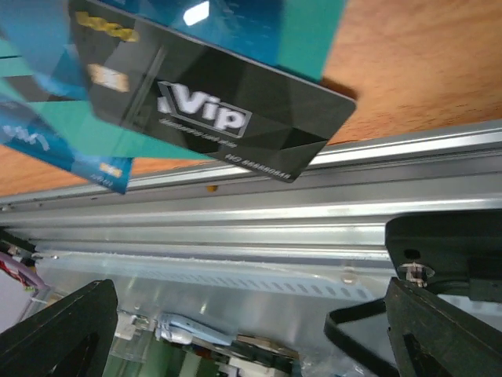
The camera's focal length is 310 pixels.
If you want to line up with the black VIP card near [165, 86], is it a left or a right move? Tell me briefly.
From what I can see, left.
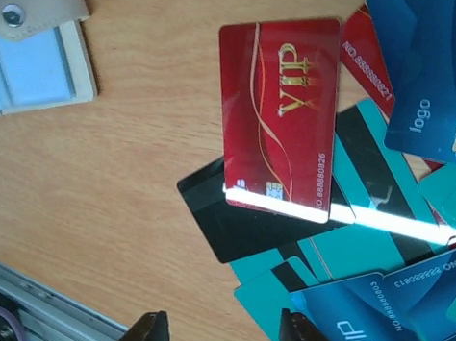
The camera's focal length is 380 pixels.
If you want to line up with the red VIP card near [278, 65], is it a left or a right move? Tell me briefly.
From what I can see, right.
